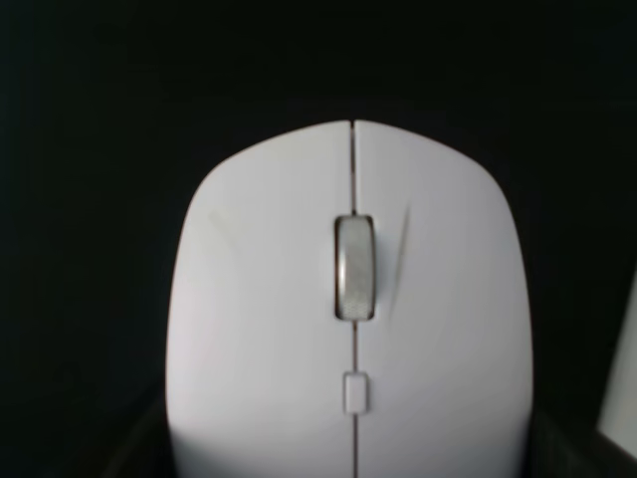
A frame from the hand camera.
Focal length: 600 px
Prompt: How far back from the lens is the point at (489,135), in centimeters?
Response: Roughly 18.0 centimeters.

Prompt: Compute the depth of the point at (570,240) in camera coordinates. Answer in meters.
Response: Roughly 0.184 meters.

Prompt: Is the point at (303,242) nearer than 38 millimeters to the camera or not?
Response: Nope.

